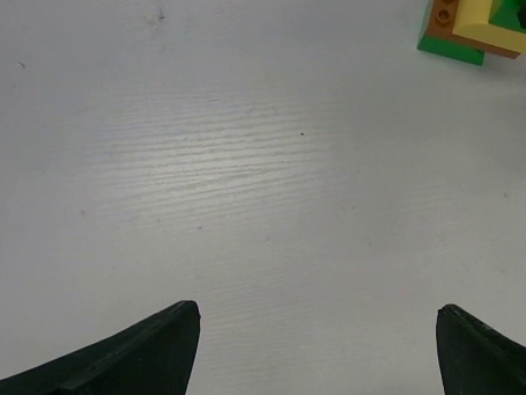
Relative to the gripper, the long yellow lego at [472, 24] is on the right.
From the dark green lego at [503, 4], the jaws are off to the left as seen in the photo.
